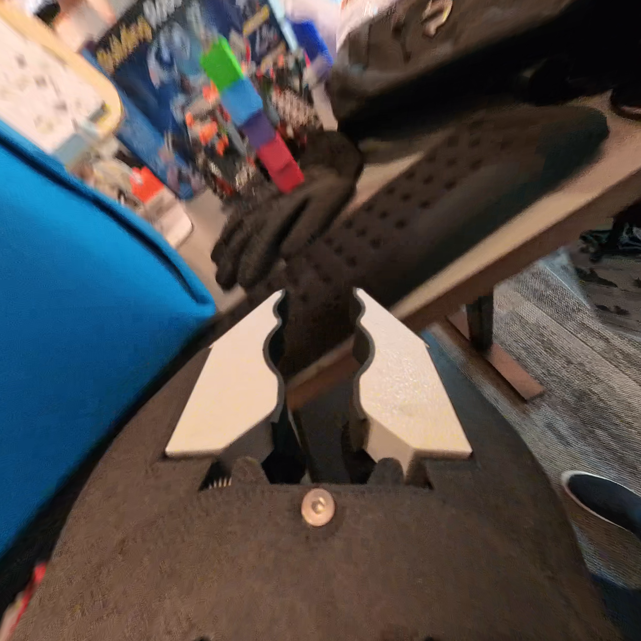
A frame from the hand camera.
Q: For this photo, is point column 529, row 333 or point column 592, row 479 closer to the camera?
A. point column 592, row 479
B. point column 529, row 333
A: A. point column 592, row 479
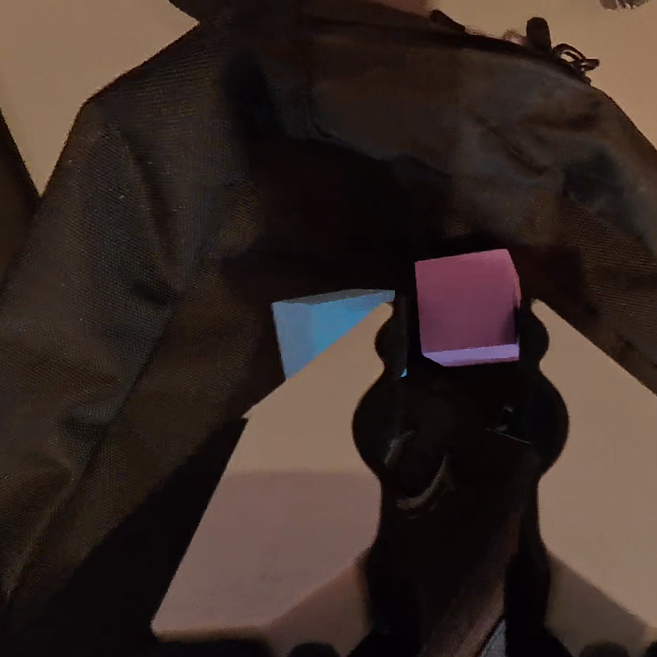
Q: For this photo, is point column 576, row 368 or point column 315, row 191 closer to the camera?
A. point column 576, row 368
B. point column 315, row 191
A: A. point column 576, row 368
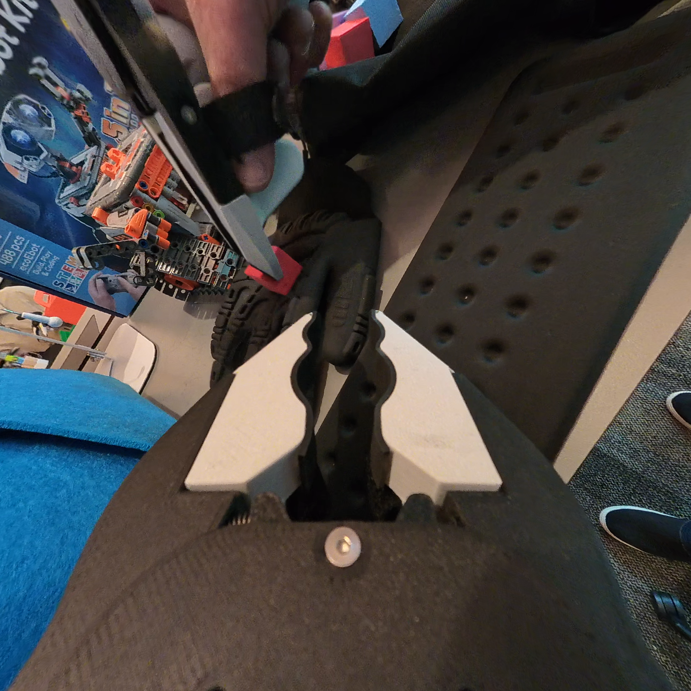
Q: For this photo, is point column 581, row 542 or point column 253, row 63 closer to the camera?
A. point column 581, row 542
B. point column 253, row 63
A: A. point column 581, row 542
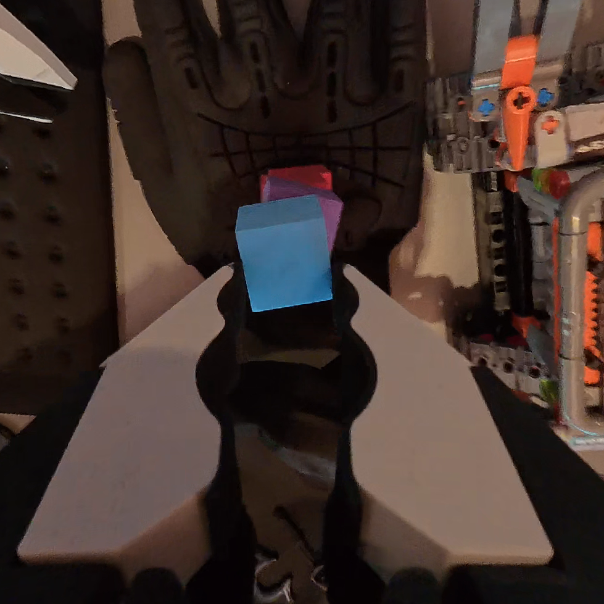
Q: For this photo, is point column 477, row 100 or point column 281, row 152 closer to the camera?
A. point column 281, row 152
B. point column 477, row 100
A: B. point column 477, row 100
